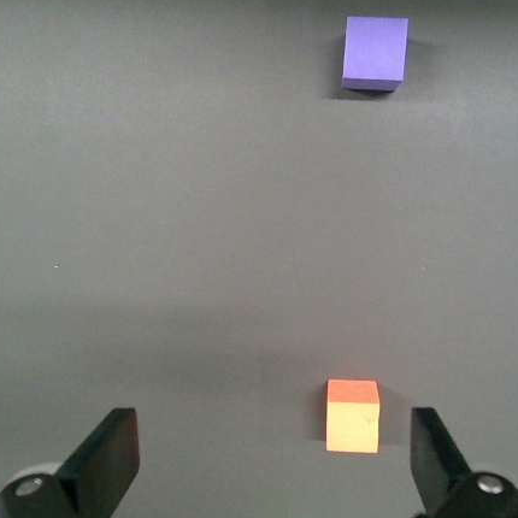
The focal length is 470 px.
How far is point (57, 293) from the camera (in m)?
0.605
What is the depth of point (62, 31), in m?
0.549
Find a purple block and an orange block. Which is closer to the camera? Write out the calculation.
Purple block: pixel (375, 52), depth ≈ 47.2 cm
Orange block: pixel (352, 416), depth ≈ 54.2 cm
Depths: 47.2 < 54.2
Closer: purple block
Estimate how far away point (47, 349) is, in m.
0.619
